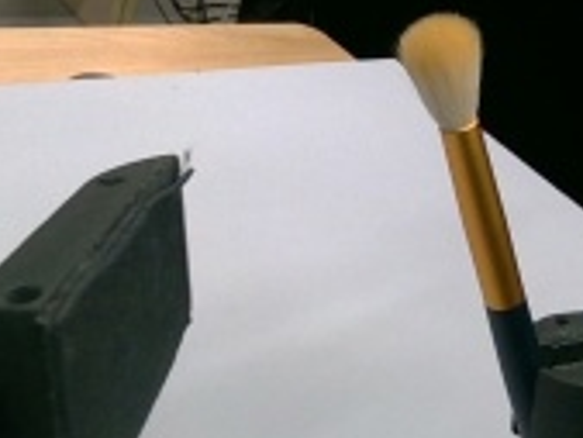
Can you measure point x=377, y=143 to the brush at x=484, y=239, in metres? around 0.37 metres
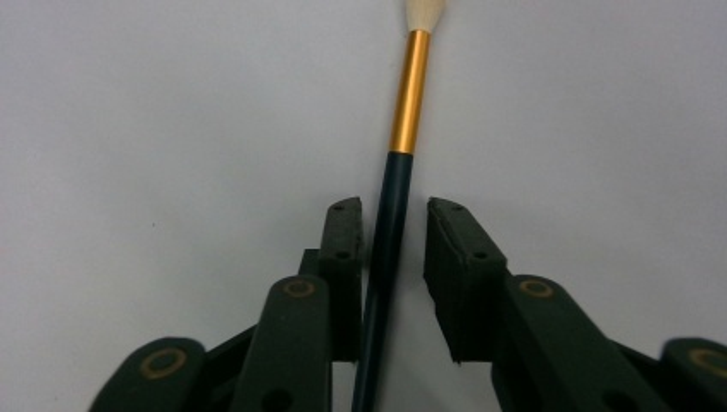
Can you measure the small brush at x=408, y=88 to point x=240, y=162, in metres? around 0.05 metres
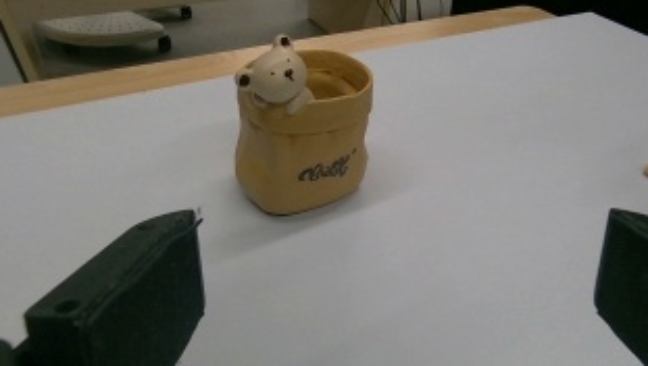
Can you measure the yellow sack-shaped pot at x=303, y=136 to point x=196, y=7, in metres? around 2.24 metres
